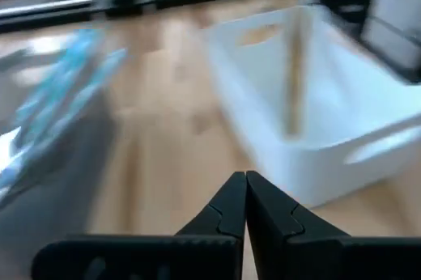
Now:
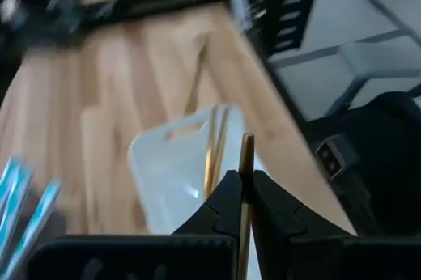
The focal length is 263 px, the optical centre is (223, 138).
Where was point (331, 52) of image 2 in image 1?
hidden
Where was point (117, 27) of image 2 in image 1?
[185, 6]
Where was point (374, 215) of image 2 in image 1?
out of view
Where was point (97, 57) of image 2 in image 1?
[165, 21]
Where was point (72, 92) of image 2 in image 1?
[139, 41]
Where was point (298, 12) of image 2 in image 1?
[357, 4]
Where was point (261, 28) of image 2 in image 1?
hidden
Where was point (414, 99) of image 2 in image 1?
out of view
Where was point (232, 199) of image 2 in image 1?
on the gripper
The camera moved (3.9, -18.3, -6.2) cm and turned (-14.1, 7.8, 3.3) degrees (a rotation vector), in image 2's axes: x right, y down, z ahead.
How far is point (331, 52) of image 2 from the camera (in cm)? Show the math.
Same point in image 1: hidden, so can't triangulate
Estimated depth ≈ 160.7 cm
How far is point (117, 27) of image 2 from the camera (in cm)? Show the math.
Same point in image 1: (185, 6)
Lens distortion: small
Corrected for the turn = (185, 6) rotated by (14.1, -7.8, -3.3) degrees = (125, -91)
Disparity in y = -91 - 27 = -118 px
Pixels from centre = -91 - 138 = -229 px
Depth = (focal length × move down - pixels from centre × move ahead) / disparity = (263 × (-18.3) - (-229) × (-6.2)) / (-118) = (-4812.9 - 1419.8) / (-118) = -6232.7 / (-118) = 52.8 cm
